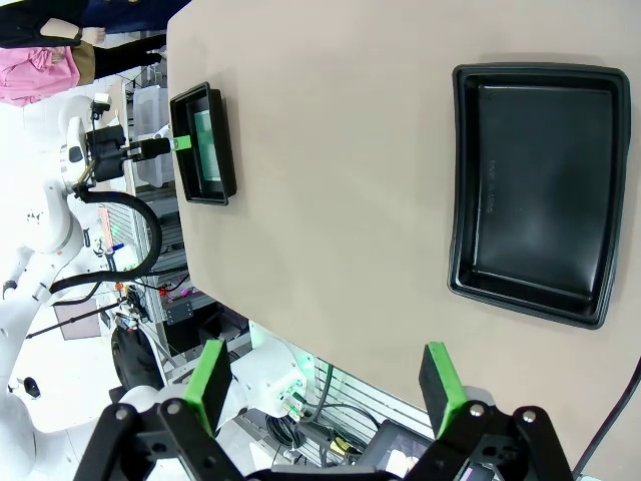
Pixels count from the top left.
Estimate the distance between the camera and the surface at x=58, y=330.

227.2 cm

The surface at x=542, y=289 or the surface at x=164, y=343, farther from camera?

the surface at x=164, y=343

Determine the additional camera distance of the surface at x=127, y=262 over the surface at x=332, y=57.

122.7 cm

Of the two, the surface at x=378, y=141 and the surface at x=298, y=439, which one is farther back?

the surface at x=298, y=439

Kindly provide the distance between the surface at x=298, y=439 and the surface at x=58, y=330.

247.5 cm

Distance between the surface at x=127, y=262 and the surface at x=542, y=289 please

173.7 cm

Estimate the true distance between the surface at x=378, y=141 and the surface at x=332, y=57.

11.2 cm

